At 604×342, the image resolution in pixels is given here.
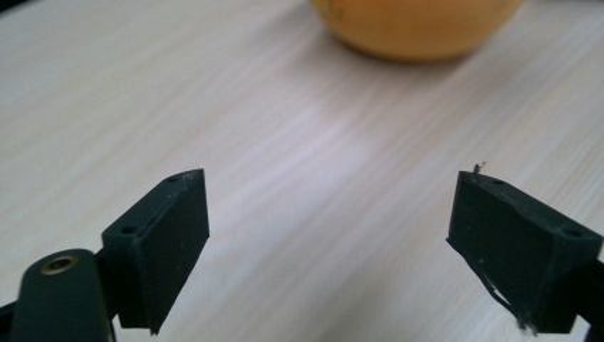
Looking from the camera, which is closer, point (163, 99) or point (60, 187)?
point (60, 187)

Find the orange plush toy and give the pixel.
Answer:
(416,24)

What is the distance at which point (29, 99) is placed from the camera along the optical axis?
0.231m

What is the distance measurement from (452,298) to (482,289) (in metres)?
0.014

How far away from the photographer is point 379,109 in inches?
7.69

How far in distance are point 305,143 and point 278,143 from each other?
0.017 meters

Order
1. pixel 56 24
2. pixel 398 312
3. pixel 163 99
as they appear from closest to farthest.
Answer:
1. pixel 398 312
2. pixel 163 99
3. pixel 56 24

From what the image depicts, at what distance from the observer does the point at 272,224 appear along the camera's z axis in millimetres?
164

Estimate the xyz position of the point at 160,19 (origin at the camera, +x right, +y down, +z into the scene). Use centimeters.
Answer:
(-12.3, -13.2, 26.6)

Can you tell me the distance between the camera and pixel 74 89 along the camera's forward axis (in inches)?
9.13

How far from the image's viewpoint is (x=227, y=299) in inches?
5.80

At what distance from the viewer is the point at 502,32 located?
22.0 cm

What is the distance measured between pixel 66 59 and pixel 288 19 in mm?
185

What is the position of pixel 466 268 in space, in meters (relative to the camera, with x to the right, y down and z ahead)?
(0.077, 0.046, 0.144)

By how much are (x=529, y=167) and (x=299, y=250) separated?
0.131 metres

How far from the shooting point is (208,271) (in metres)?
0.155

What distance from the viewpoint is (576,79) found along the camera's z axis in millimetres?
193

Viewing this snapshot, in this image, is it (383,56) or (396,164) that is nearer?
(396,164)
